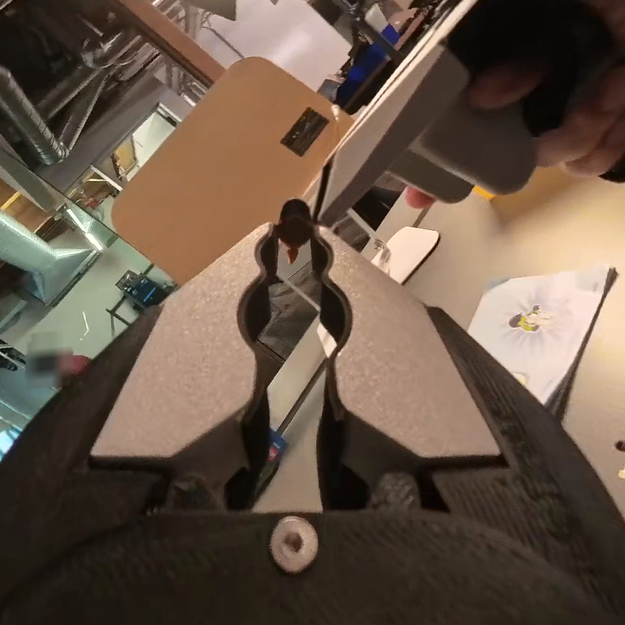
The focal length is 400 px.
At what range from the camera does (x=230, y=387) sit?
0.077m

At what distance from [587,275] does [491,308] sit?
0.077 m

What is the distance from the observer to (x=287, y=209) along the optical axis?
0.142 metres

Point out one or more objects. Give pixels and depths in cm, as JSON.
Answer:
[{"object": "wooden board stand", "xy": [223, 155], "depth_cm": 55.3}, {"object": "instruction booklet", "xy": [544, 326], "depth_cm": 29.1}]

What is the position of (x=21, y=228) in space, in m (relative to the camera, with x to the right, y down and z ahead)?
(-3.288, -0.978, 4.297)

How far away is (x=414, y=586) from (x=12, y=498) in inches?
2.22

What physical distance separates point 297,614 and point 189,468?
1.05 inches

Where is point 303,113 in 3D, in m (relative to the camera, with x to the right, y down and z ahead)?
(-0.015, -0.296, 0.558)

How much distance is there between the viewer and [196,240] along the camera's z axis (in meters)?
0.547

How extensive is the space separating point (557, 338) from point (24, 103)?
133.54 inches

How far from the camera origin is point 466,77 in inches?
4.67

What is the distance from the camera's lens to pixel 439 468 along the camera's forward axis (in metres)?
0.067

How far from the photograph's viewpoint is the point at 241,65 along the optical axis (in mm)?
560

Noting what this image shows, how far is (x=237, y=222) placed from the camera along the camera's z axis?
0.548 meters

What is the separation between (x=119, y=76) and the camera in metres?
3.595
